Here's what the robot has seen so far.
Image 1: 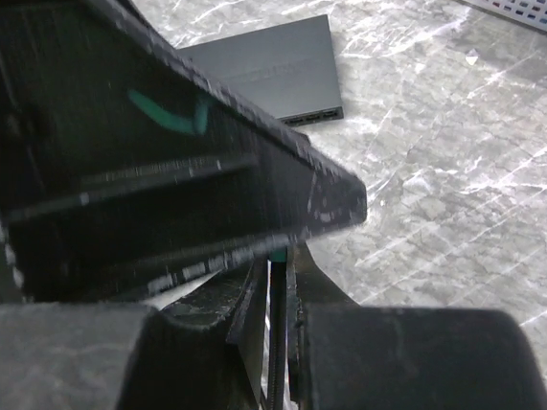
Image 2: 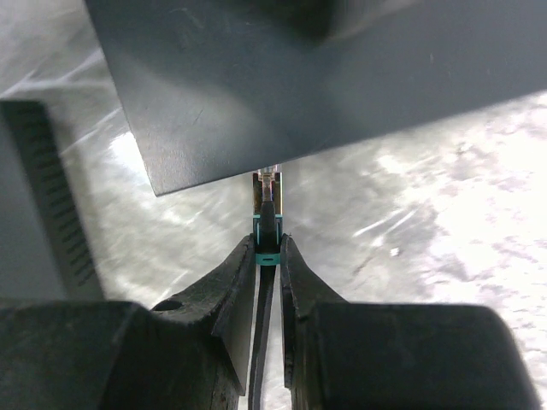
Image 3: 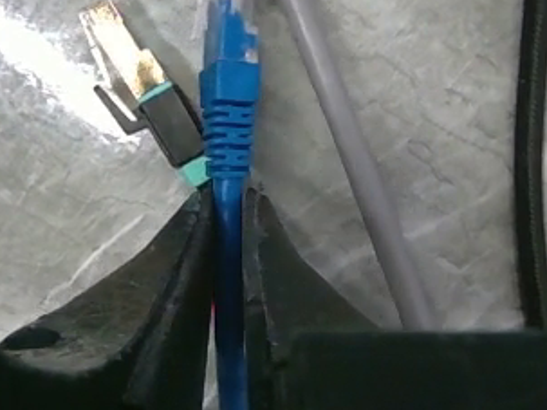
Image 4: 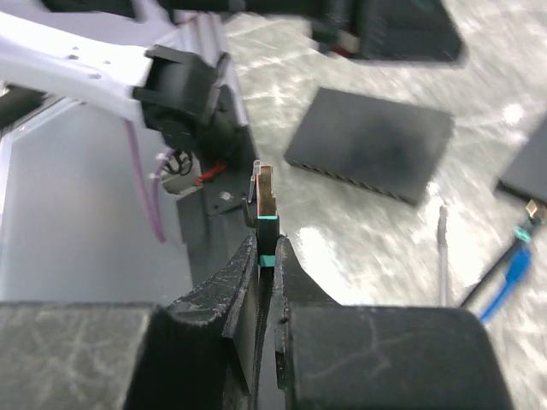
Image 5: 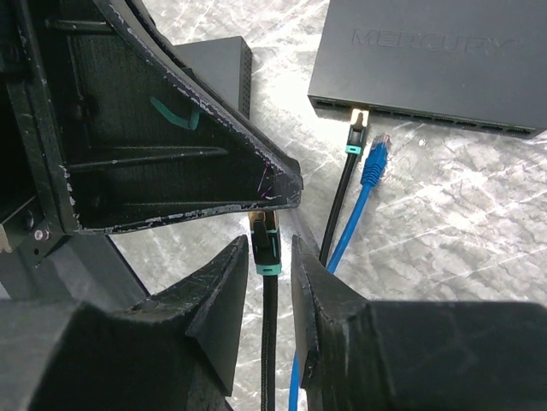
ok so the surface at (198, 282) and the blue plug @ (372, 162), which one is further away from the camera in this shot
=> the blue plug @ (372, 162)
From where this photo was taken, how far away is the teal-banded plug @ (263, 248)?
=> 0.151 meters
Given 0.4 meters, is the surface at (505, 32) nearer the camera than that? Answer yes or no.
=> yes
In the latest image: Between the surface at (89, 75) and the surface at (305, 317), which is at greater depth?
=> the surface at (89, 75)
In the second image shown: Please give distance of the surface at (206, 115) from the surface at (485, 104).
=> 0.098 meters
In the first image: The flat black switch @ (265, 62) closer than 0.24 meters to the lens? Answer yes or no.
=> no
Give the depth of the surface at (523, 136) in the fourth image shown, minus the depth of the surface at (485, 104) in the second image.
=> 0.207 meters
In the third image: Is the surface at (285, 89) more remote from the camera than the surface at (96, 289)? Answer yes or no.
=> yes
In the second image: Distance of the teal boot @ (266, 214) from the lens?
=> 0.138 meters
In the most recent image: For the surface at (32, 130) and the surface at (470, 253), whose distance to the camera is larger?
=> the surface at (470, 253)
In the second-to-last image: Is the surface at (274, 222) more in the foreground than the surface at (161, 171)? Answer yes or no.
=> yes
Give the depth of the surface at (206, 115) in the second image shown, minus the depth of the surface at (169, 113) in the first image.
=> 0.033 meters
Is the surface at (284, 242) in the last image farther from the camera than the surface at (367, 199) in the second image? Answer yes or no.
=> yes
